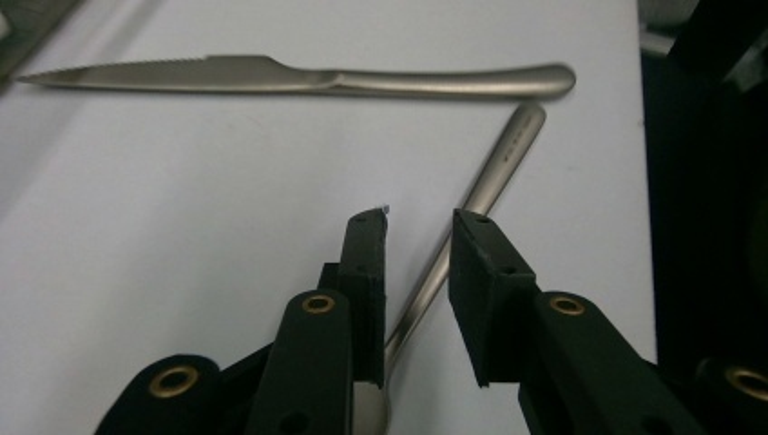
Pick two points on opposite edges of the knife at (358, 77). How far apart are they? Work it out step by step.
True size: about 22.6 cm
Opposite edges: (50, 70), (575, 83)
Size in the image = sqrt((575 - 50)^2 + (83 - 70)^2) = 525 px
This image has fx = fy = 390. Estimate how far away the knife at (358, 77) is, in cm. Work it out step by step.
Distance = focal length * true size / size in the image = 390 * 22.6 / 525 = 16.8 cm
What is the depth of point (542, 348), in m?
0.064
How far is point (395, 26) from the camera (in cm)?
18.9
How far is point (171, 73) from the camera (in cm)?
16.3
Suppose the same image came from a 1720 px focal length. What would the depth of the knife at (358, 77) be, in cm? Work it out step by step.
Distance = focal length * true size / size in the image = 1720 * 22.6 / 525 = 74.0 cm
